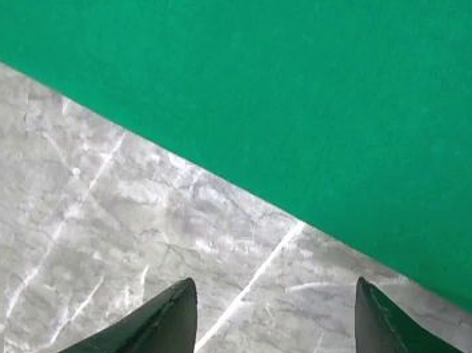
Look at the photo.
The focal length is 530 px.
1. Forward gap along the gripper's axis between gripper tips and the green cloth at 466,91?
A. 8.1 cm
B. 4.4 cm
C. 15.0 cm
B
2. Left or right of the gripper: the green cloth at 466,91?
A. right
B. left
A
